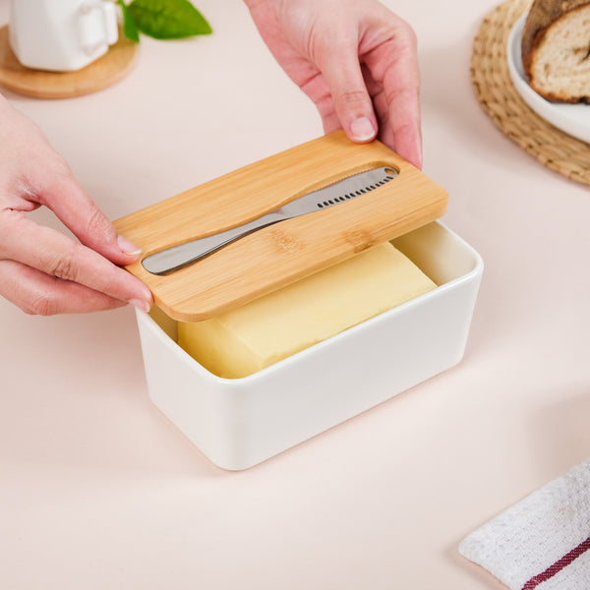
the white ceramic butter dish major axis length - 15 centimetres
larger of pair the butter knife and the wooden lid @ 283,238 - the wooden lid
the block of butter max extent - 11 centimetres
